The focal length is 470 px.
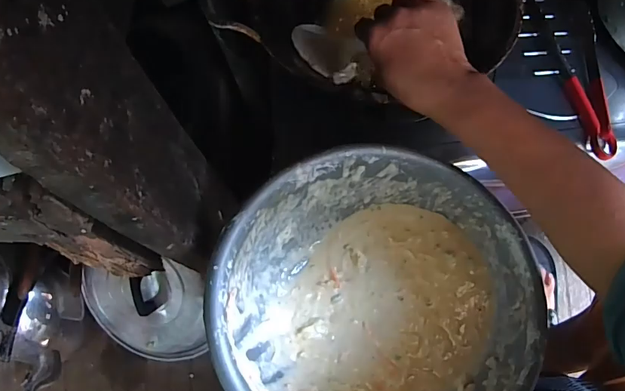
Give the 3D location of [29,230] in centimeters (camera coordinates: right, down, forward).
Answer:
(-15.5, 2.2, 22.3)

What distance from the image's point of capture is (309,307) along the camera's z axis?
0.364 meters

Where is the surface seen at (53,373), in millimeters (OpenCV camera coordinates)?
(-375, 264, 569)

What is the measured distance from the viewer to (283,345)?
0.345m

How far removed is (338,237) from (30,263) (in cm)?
38.6

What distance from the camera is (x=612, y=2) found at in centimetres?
46.3

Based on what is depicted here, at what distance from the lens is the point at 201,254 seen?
33.1cm

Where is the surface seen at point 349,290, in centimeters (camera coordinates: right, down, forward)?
(3.0, 7.7, 37.2)

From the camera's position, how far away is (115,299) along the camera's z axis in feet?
1.978

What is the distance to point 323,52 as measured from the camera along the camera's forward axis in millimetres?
473

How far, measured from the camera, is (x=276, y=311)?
356 millimetres

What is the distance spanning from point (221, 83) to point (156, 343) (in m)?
0.385

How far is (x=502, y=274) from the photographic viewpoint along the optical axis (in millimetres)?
350

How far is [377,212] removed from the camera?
1.276 feet
